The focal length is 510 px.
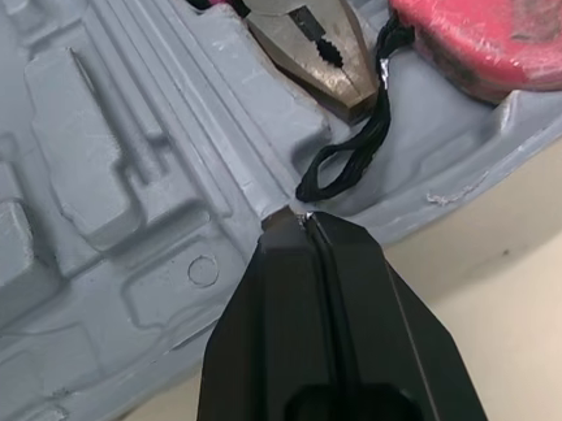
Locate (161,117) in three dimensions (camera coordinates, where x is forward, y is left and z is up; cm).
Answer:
(12.9, 3.0, 2.4)

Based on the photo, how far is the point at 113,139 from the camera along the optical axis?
0.13m

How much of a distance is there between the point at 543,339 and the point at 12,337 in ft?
0.42

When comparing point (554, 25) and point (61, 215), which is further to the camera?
point (61, 215)

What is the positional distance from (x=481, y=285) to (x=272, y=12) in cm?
8.8

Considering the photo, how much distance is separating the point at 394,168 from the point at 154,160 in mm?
61

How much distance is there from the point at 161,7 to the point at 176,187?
0.06m

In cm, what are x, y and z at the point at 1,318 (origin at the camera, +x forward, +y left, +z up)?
(12.6, 7.0, -2.7)

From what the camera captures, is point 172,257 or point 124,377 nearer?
point 124,377

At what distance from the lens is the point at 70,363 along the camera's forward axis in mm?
126

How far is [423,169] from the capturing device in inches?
5.10

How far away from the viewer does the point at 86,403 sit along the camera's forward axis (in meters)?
0.11

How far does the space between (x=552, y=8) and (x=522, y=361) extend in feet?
0.27

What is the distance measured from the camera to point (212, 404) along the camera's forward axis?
0.206 feet

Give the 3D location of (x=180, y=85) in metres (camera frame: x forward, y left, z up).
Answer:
(0.131, 0.026, 0.033)

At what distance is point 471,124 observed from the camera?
5.20 inches

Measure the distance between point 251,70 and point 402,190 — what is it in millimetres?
49

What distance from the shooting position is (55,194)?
0.13 meters

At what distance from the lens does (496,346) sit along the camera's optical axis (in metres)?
0.12

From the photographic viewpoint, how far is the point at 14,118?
5.91 inches
